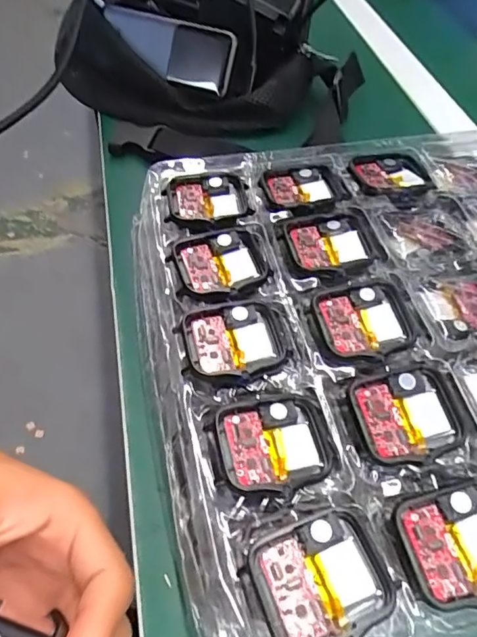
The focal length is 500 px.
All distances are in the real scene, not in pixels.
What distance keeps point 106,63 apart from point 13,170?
1.177m

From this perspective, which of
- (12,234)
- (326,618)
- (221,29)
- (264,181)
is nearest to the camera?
(326,618)

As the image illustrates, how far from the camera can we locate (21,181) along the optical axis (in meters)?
1.470

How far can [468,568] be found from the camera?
0.178m

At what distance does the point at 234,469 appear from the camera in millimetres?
191

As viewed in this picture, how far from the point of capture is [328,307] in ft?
0.775

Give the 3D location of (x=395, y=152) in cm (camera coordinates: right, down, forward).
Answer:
(9.8, -10.4, 31.4)

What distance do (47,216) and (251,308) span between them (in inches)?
51.84

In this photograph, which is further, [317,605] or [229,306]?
[229,306]

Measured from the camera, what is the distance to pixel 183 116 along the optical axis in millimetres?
444

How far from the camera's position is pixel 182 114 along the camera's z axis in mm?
445

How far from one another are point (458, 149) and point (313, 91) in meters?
0.184

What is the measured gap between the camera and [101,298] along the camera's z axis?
4.495 ft

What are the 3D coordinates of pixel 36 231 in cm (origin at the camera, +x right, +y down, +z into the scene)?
(-55.4, -23.7, 137.3)

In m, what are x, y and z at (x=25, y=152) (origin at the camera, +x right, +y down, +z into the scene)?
(-0.637, -0.495, 1.499)

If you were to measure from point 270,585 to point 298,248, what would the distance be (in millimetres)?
159

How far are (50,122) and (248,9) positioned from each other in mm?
1307

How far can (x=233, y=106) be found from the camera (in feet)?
1.439

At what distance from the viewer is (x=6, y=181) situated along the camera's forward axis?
1.451 m

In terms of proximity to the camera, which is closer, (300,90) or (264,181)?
(264,181)

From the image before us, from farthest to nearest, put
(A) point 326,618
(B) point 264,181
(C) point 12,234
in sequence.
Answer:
(C) point 12,234
(B) point 264,181
(A) point 326,618

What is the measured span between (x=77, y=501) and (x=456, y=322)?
0.197 meters

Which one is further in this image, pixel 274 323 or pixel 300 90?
pixel 300 90
